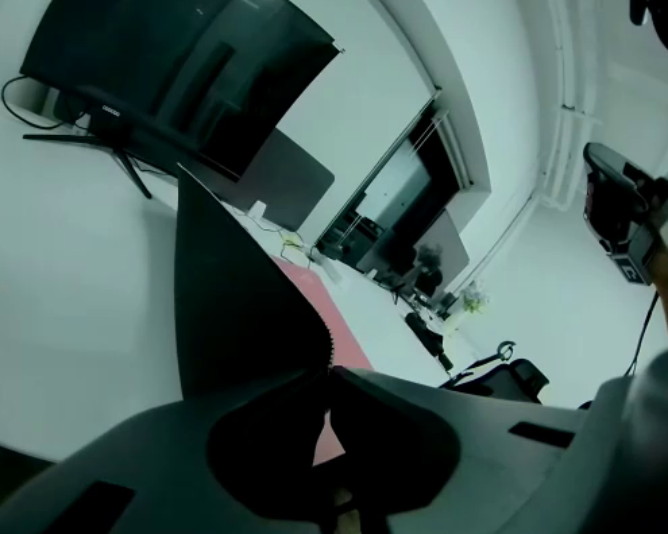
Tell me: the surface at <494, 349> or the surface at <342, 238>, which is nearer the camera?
Should be the surface at <342, 238>.
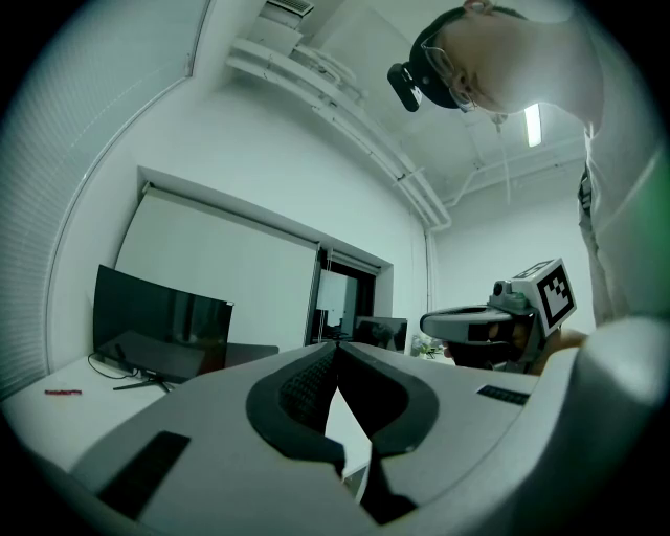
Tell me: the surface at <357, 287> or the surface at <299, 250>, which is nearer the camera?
Should be the surface at <299, 250>.
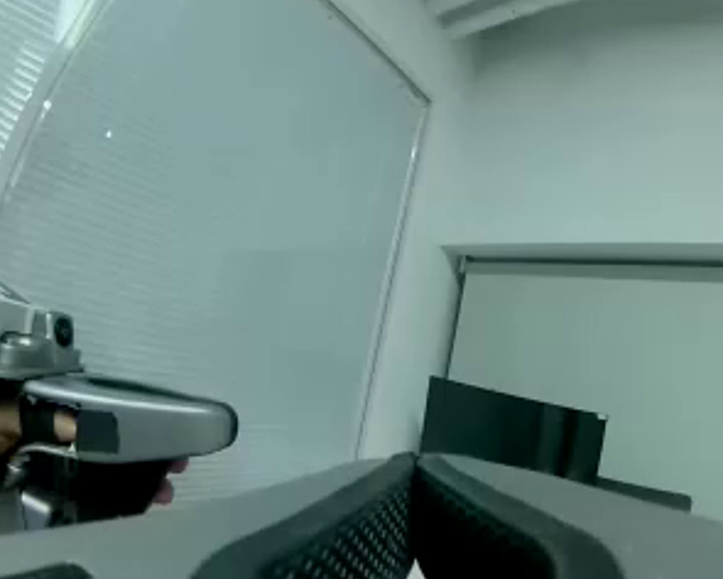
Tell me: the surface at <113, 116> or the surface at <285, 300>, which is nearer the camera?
Should be the surface at <113, 116>.
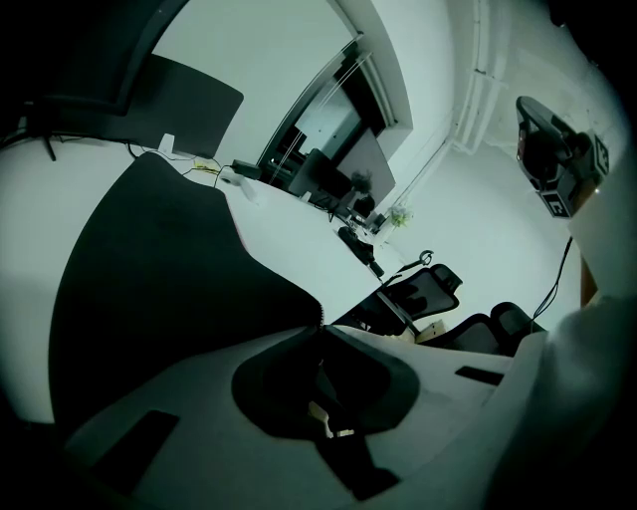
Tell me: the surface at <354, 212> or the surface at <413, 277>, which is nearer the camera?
Should be the surface at <354, 212>.
